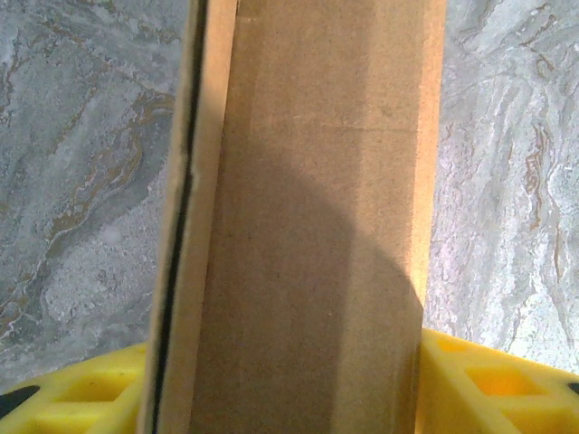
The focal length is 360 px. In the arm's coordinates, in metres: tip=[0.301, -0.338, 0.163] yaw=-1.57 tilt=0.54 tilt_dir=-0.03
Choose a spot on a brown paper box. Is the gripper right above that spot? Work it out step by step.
Brown paper box: at (296, 244)
Where the gripper would land: (298, 351)
Error right in the image: about -0.001 m
Error up in the image: about 0.027 m
Image right, in the arm's axes = (cos(yaw), sin(yaw)) = (cos(-1.57), sin(-1.57)) = (0.001, -1.000)
Image up, in the arm's axes = (-sin(yaw), cos(yaw)) = (1.000, 0.001)
Move = error right * image right + error up * image up = -0.001 * (0.001, -1.000) + 0.027 * (1.000, 0.001) = (0.027, 0.001) m
Target = tip + move = (0.301, -0.338) + (0.027, 0.001) = (0.328, -0.337) m
Length of the move = sqrt(0.027^2 + 0.001^2) = 0.027 m
Lined up (within 0.02 m)? 0.027 >= 0.02, so no
